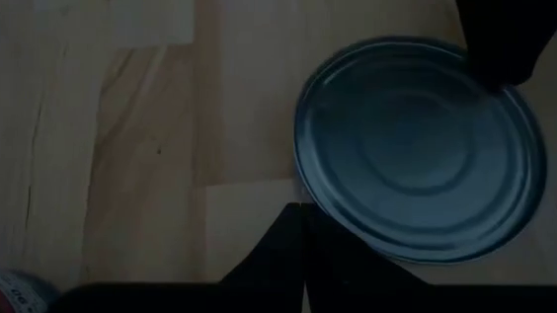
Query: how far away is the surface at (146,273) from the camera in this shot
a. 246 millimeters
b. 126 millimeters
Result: b. 126 millimeters
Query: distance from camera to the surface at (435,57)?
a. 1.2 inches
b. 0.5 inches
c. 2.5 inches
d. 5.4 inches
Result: d. 5.4 inches
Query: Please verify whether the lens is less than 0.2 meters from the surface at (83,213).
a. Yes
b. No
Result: a. Yes
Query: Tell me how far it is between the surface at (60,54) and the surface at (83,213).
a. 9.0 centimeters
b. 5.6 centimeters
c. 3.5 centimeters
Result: a. 9.0 centimeters
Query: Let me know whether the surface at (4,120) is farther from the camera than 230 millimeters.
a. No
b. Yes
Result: a. No
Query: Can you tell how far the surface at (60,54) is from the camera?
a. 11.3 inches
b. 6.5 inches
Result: b. 6.5 inches
